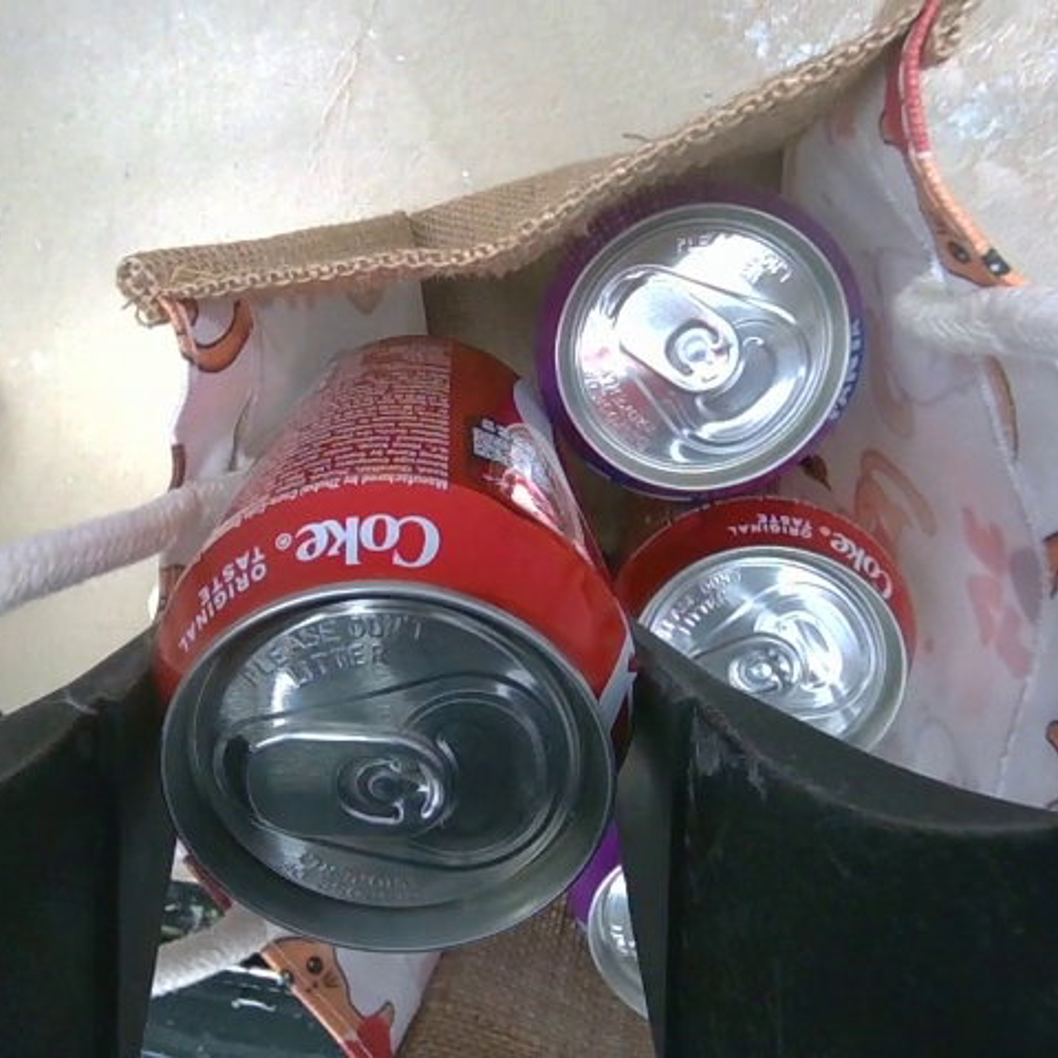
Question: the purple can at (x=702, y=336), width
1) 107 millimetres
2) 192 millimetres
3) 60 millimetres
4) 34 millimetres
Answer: 3

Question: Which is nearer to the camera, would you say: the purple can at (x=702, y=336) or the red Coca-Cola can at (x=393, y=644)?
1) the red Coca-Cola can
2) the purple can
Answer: 1

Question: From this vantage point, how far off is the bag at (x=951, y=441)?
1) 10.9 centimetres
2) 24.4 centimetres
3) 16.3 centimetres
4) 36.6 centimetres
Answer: 3

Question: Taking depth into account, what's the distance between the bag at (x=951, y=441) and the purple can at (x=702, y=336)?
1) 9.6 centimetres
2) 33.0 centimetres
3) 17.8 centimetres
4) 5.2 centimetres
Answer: 4

